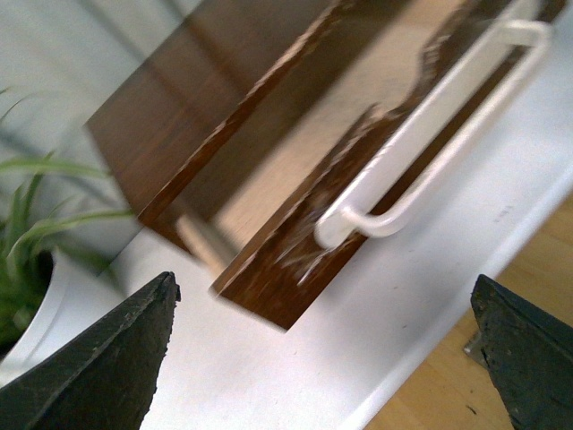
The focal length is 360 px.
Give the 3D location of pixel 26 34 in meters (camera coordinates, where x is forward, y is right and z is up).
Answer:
(0.406, -0.298, 0.212)

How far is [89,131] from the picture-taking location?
0.404m

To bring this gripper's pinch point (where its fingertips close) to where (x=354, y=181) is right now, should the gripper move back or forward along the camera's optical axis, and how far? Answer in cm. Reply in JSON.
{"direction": "forward", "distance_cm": 10.3}

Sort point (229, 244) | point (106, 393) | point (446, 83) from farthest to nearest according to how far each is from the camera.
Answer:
point (229, 244), point (446, 83), point (106, 393)

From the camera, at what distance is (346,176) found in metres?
0.204

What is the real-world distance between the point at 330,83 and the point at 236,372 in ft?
0.997

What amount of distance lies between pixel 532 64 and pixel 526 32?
0.063 ft

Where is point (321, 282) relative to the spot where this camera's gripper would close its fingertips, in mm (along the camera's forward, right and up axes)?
(135, 13, -23)

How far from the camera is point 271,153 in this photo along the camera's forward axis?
0.302 m

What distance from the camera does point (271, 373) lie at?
0.359 m

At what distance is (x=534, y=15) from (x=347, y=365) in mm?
296

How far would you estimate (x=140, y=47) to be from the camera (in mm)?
469

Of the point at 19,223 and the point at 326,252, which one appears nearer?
the point at 326,252

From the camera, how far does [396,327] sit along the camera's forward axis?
321 millimetres

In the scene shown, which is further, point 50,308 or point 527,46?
point 50,308

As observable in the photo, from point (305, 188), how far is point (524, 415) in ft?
0.455

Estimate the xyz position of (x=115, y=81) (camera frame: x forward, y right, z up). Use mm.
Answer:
(473, -229, 185)

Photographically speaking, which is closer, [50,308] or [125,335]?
[125,335]

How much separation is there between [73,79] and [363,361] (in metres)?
0.474

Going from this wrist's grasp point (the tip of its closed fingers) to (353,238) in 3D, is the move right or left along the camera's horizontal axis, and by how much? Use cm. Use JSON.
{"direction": "right", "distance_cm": 3.3}

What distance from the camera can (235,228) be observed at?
0.943ft

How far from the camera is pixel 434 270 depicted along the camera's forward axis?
13.01 inches

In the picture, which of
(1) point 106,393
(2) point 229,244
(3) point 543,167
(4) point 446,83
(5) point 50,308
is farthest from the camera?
(5) point 50,308

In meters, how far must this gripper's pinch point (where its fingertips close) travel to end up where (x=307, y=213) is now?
0.100

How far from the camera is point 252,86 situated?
254 mm

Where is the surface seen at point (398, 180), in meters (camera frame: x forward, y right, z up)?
(0.224, 0.071, 0.025)

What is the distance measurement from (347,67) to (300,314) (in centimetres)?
21.4
